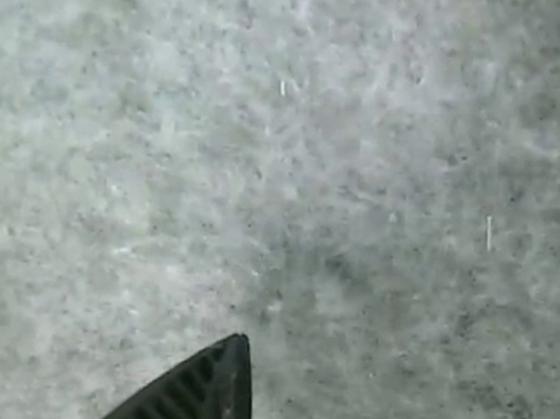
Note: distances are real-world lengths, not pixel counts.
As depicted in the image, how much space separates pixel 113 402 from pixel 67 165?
0.162 ft

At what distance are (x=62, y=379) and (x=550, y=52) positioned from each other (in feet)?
0.398

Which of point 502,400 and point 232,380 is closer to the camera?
point 232,380

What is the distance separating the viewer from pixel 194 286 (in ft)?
0.441

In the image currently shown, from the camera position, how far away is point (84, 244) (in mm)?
134

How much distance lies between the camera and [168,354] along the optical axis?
0.134 meters

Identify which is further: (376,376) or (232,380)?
(376,376)

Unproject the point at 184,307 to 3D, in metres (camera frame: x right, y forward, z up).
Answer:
(-0.020, 0.134, -0.020)

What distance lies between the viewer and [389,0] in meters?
0.136

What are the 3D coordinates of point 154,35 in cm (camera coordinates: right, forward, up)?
(-2.5, 13.5, 3.5)

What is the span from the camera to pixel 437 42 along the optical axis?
136 mm

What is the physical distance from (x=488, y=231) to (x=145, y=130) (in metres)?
0.074

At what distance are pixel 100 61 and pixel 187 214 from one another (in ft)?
0.115

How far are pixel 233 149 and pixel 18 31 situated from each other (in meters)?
0.048

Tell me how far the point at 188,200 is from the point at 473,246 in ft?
0.198

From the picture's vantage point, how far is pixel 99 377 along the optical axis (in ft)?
0.439

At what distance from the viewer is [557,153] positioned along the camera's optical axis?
136 mm

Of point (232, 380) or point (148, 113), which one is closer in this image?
point (232, 380)

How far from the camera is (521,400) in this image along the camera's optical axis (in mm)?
135

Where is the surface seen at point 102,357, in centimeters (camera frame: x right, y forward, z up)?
(-3.7, 13.4, -3.1)

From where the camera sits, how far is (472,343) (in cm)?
13.5
